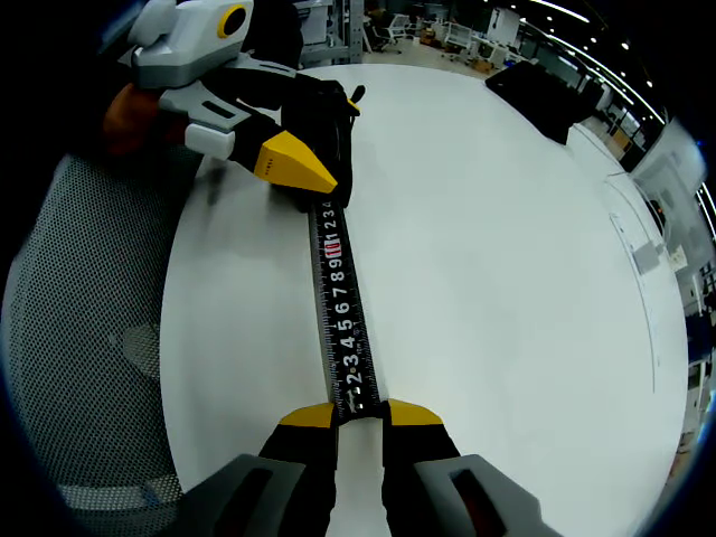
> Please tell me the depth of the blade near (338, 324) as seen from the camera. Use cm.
11.9
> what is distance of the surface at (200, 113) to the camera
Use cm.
9.1
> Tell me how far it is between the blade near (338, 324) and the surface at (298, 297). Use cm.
4.2
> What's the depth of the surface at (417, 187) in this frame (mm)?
185
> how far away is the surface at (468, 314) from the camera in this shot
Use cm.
14.5
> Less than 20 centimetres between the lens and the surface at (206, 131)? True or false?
true
